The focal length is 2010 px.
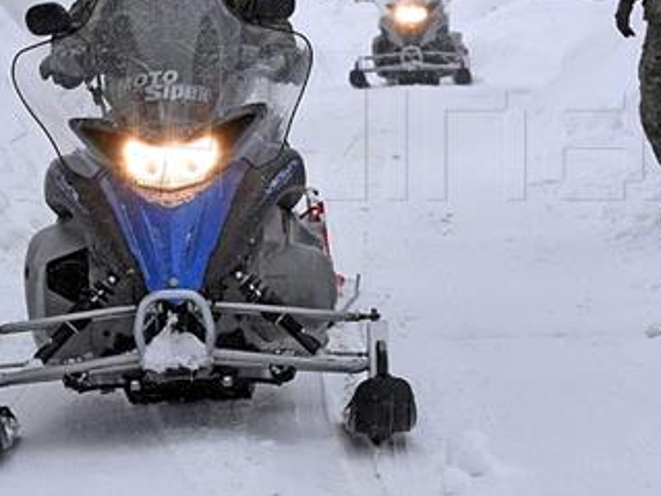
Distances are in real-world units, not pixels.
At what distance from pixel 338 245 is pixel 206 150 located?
4848mm

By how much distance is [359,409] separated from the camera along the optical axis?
6.58 m

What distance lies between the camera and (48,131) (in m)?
7.49

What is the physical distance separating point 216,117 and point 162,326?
2.84ft

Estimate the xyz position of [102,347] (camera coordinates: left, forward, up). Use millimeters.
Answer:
(775, 6853, -337)

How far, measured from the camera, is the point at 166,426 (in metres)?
7.16

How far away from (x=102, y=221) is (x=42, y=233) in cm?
58

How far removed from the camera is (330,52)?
30.2 metres

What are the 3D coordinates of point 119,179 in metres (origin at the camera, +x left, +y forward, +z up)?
(0.72, 6.82, 0.23)

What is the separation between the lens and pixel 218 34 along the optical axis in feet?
23.6

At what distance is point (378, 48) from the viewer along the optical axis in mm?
23845

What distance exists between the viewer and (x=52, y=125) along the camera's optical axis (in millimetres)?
7332

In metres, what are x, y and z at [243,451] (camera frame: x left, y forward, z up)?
(0.29, 6.64, -0.66)

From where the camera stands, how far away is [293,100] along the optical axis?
7367 millimetres

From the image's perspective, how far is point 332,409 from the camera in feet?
24.2
